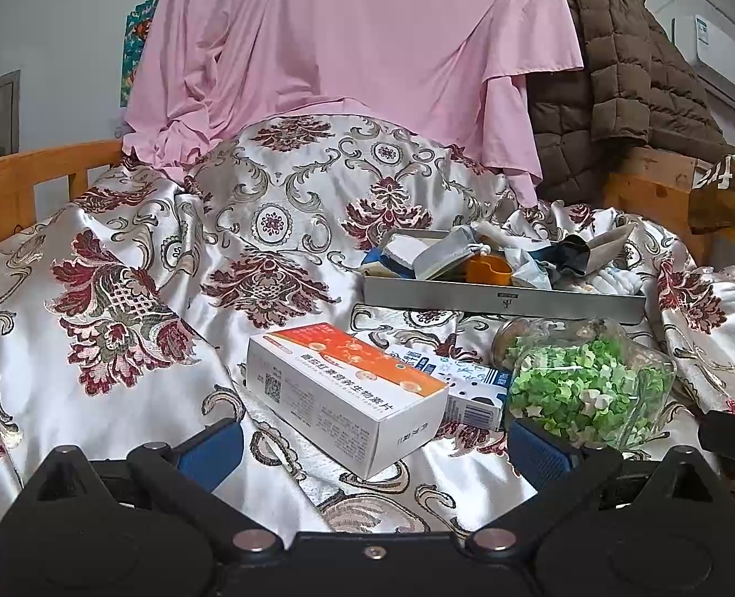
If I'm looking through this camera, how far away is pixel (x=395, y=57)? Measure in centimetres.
105 cm
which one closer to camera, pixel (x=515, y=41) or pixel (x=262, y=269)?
pixel (x=262, y=269)
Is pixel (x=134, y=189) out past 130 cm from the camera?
nope
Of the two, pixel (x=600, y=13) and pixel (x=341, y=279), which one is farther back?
pixel (x=600, y=13)
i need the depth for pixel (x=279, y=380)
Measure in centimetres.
27 cm
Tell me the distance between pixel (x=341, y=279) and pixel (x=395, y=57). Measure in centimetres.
86 cm
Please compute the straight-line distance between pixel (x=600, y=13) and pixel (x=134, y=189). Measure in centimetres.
106 cm
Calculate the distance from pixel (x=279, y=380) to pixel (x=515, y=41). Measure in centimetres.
98 cm
